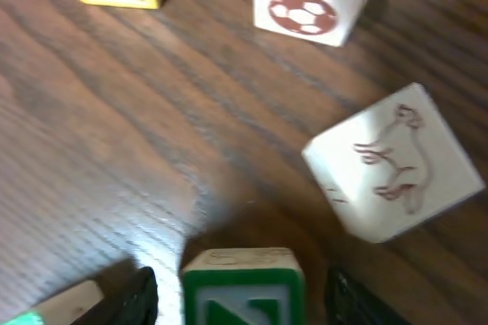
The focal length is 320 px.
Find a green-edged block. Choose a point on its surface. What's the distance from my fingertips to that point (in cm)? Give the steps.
Where the fingertips would meet: at (234, 294), depth ~ 9.5 cm
Green-edged block: at (243, 282), depth ~ 7.7 cm
Ahead = object depth - fingertip depth = 7.7 - 9.5 = -1.8 cm
Right of the fingertips ~ 0.2 cm
Down from the fingertips ~ -0.9 cm
Straight-line distance = sqrt(ahead**2 + right**2 + down**2) = sqrt((-1.8)**2 + 0.2**2 + (-0.9)**2) = 2.0 cm
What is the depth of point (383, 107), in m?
0.078
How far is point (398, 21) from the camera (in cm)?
10.9
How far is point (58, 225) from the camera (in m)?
0.115
